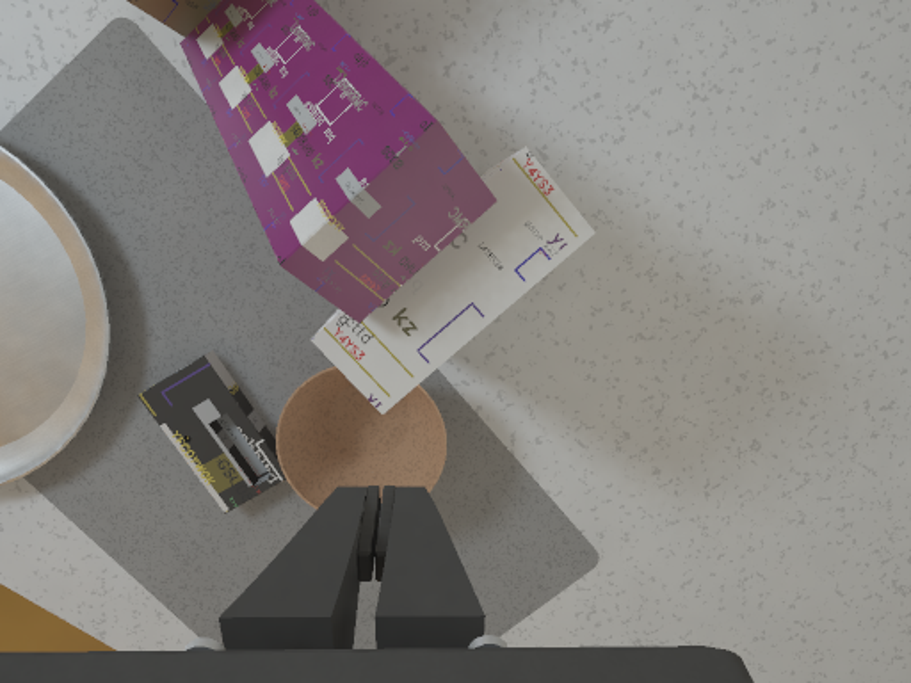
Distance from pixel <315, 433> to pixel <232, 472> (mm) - 57 millimeters
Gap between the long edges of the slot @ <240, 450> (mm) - 13 millimeters
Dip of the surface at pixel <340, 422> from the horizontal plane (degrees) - 1 degree
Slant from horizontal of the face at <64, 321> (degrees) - 0 degrees
